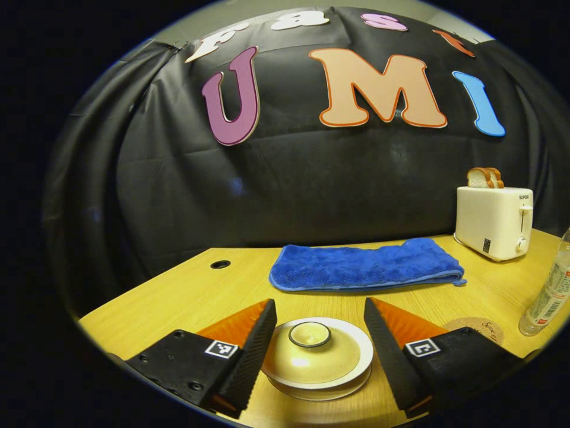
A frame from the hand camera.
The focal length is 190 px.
At what distance from the camera does the point at (x=411, y=97) appear?
[1] 116.8 centimeters [2] 30.3 centimeters [3] 59.5 centimeters
-> 2
How far is the point at (x=427, y=326) from the point at (x=347, y=201)?
[1] 13.2 centimeters [2] 7.6 centimeters [3] 22.8 centimeters [4] 39.4 centimeters
-> 4
Quick one: the point at (x=414, y=239) nearer the lens than the point at (x=427, y=326)?
[1] Yes [2] No
-> 2
Next, the distance between the point at (x=411, y=97) and the point at (x=401, y=310).
[1] 50.7 centimeters [2] 28.5 centimeters
-> 1
Who's closer to the camera, the point at (x=176, y=237) or the point at (x=347, y=201)?
[1] the point at (x=347, y=201) [2] the point at (x=176, y=237)
-> 1
How far from the camera would you say the point at (x=401, y=310) is?
[1] 9.8 centimeters [2] 4.8 centimeters [3] 20.1 centimeters
-> 1
The point at (x=328, y=162) — depth?
[1] 19.7 centimeters [2] 42.1 centimeters
-> 2
